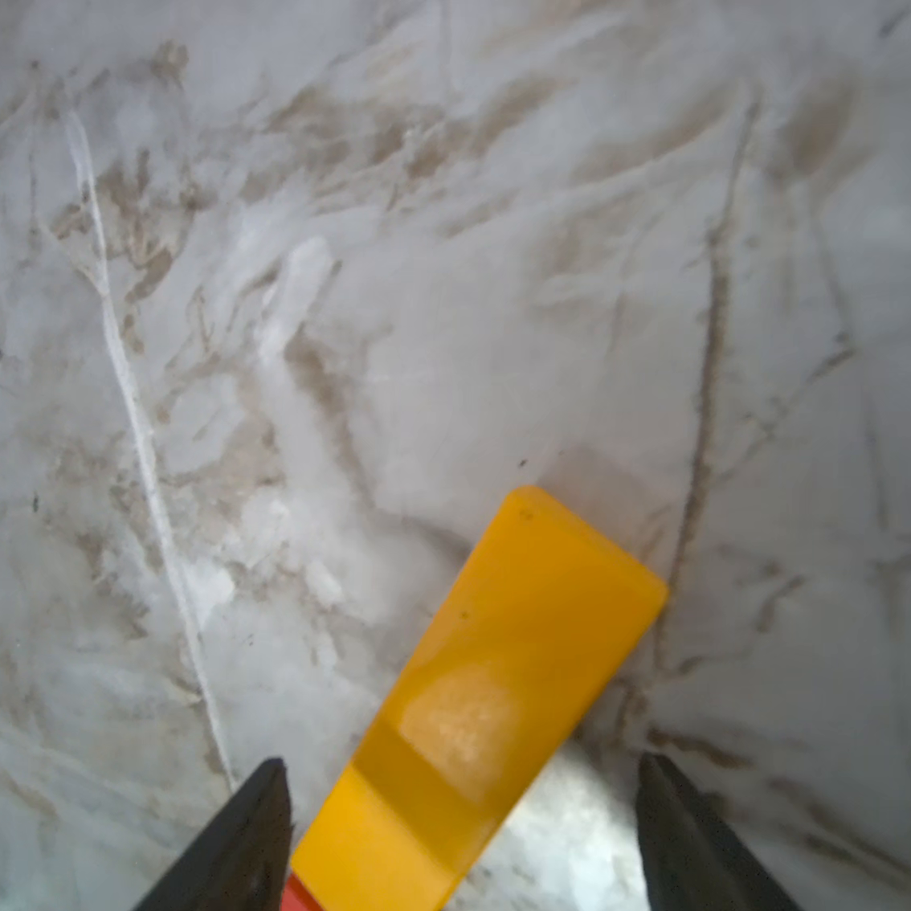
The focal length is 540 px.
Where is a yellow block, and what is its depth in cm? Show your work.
Pixel: (550, 607)
Endpoints: (395, 683), (530, 782)
Apparent span = √((530 - 395)² + (782 - 683)²) = 167 px
True span ≈ 2.6 cm
Distance from the camera = focal length · true span / apparent span = 540 · 2.6 / 167 = 8.4 cm
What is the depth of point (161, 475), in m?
0.146
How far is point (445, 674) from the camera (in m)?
0.090
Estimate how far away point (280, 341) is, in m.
0.127
